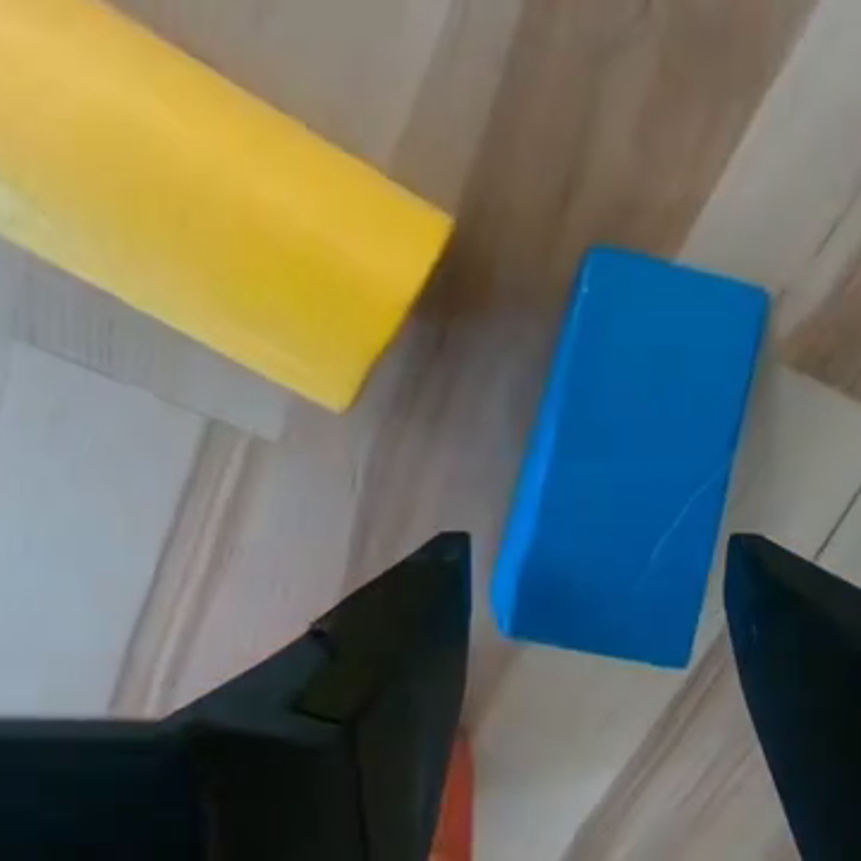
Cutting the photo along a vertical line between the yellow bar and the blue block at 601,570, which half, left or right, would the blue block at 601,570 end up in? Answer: Right
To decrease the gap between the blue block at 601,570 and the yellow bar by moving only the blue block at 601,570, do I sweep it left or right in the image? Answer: Left
